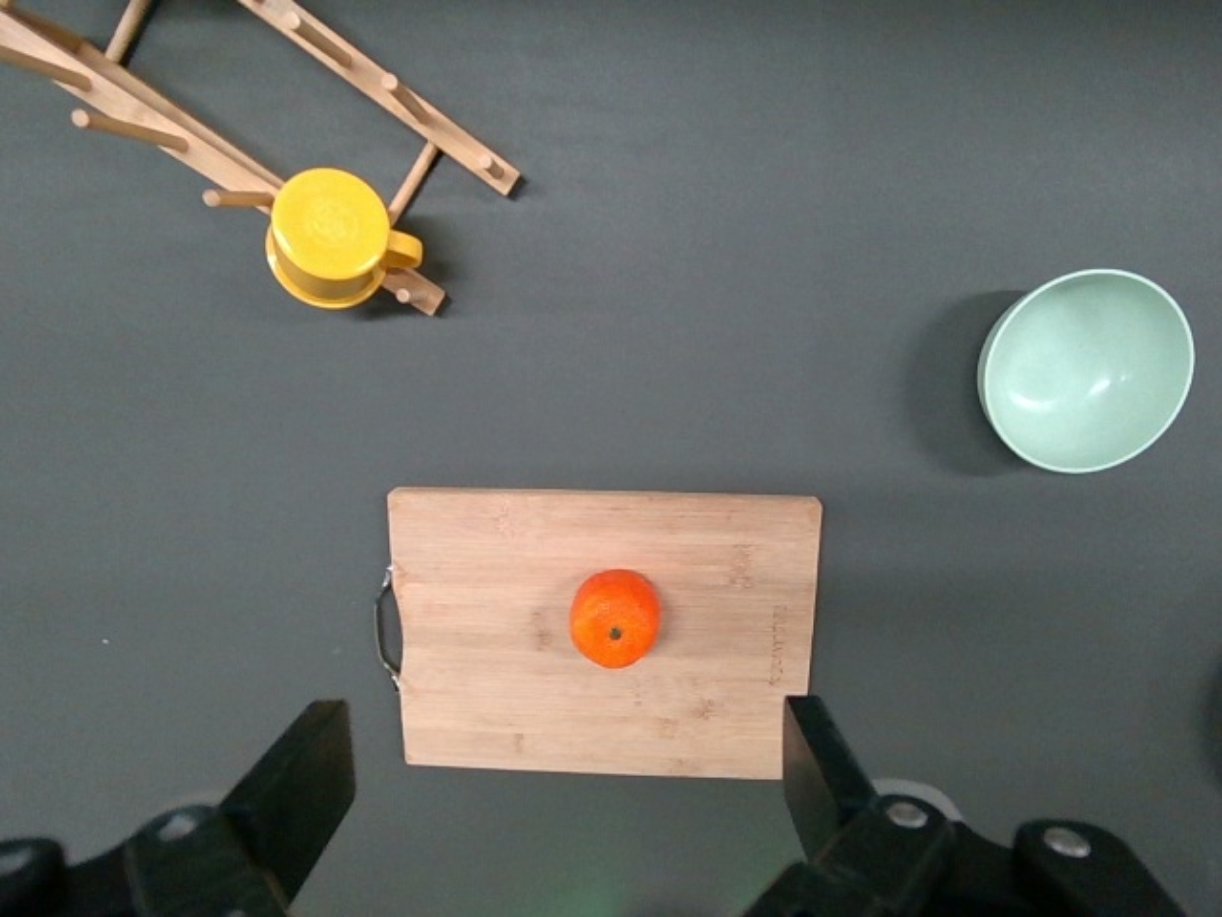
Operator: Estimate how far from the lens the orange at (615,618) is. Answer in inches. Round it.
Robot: 21 in
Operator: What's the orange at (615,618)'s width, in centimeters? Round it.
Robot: 6 cm
